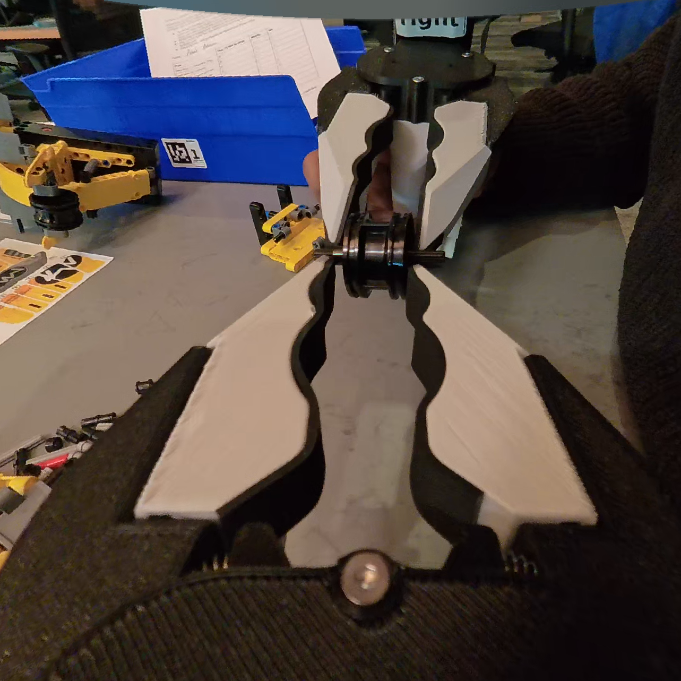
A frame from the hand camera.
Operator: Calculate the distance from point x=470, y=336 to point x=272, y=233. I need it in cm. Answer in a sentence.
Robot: They're about 25.7 centimeters apart.
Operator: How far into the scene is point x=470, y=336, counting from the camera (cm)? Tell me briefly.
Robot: 9.7 centimeters, roughly.
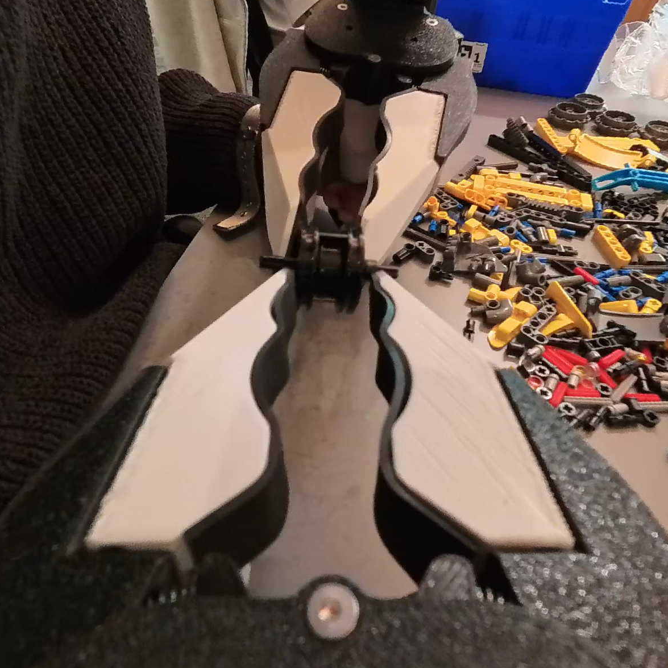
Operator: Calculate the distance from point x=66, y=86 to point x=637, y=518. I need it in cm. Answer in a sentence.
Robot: They're about 23.5 centimeters apart.
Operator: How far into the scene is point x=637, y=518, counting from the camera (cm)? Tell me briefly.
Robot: 6.6 centimeters, roughly.
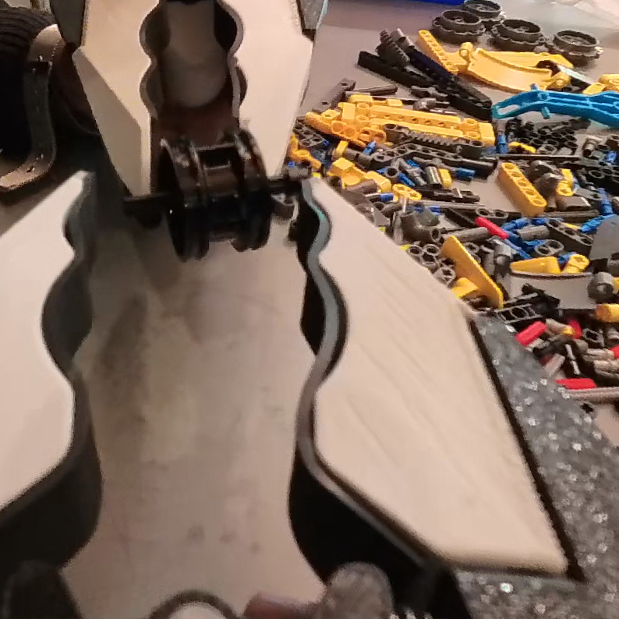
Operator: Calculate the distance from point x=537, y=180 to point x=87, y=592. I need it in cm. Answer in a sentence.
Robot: They're about 28.8 centimeters apart.
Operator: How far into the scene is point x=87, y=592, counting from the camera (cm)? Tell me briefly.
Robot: 17.7 centimeters, roughly.
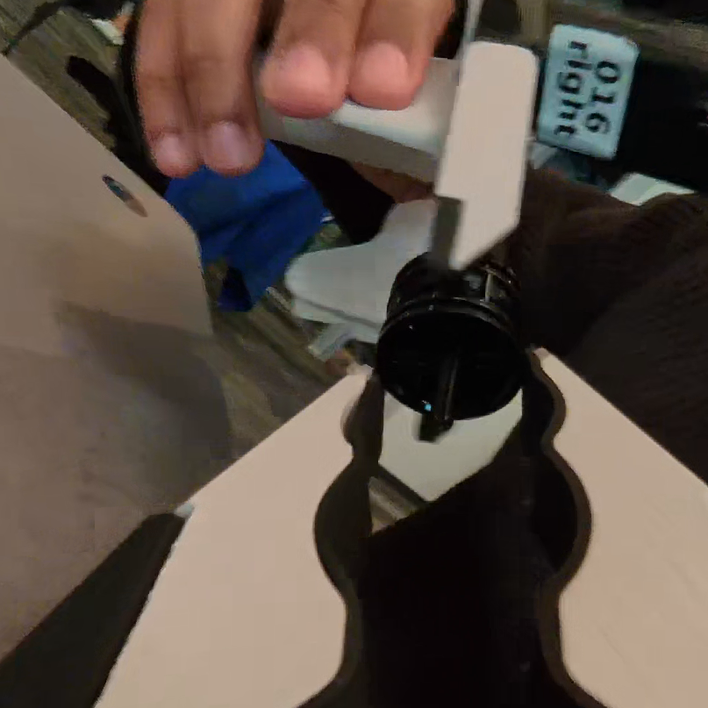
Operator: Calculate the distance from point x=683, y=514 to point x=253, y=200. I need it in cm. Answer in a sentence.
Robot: They're about 195.2 centimeters apart.
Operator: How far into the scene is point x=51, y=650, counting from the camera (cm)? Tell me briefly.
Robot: 7.7 centimeters, roughly.
